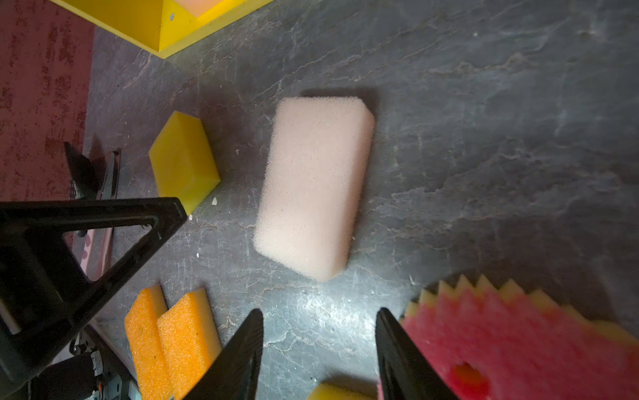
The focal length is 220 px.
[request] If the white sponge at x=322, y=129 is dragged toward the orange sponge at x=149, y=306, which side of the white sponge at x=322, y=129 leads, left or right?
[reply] left
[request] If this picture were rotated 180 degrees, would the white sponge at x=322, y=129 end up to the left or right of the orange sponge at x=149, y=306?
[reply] left
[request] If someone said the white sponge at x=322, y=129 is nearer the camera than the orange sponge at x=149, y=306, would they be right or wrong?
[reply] right
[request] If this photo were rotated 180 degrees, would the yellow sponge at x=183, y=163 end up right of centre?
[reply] yes
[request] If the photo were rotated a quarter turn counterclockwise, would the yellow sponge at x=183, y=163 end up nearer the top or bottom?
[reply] bottom
